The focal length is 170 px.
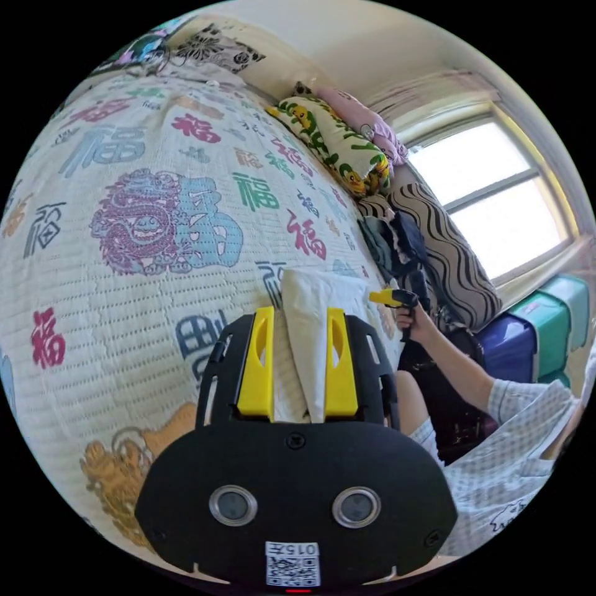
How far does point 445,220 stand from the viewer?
87.2 cm

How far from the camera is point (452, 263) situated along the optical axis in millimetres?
867

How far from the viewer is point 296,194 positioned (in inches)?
17.22

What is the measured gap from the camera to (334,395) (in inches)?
2.57

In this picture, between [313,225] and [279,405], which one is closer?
[279,405]

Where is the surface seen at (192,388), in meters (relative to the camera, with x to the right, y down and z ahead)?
(-0.106, 0.084, 0.142)

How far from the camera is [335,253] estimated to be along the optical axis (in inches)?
18.68

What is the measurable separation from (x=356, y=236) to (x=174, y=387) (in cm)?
80.6

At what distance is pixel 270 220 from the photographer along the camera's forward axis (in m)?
0.318

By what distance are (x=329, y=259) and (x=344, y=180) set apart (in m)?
0.949

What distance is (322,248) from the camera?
427 mm

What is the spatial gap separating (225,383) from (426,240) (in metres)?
1.338

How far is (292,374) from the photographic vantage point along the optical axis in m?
0.241

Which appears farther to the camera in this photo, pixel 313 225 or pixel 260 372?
pixel 313 225

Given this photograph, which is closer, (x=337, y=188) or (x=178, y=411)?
(x=178, y=411)

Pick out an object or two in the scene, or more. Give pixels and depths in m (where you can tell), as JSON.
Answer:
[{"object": "bright window", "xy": [490, 198]}, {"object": "white t-shirt", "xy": [316, 323]}, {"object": "cream quilted bedspread", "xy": [154, 261], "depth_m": 0.148}, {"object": "black-and-cream wavy-striped cushion", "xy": [450, 248], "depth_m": 0.867}, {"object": "black-and-white floral pillow", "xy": [217, 46]}]

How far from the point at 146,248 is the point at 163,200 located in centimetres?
8.2

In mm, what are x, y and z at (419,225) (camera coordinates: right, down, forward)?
(830, -542, 961)
